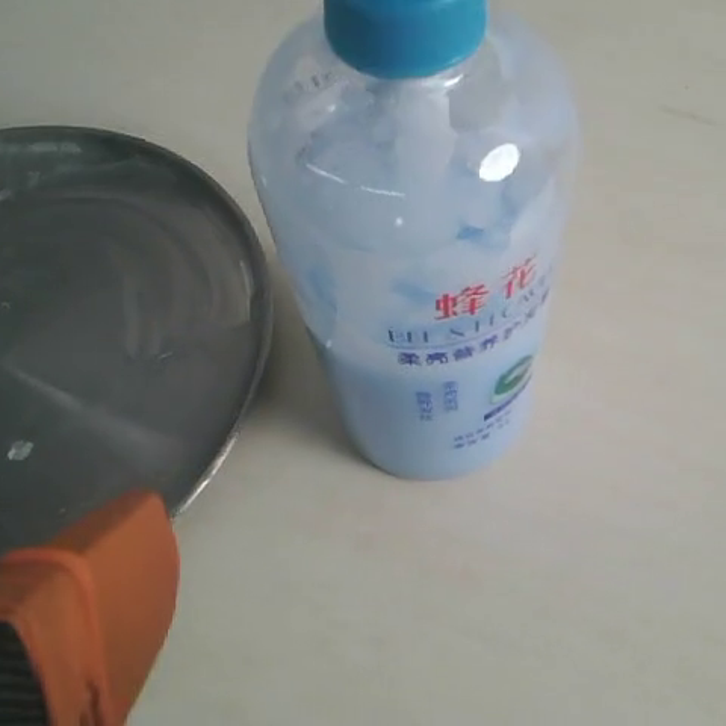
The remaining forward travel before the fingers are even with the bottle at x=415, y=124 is 3in.
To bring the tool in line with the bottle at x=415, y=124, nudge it left.
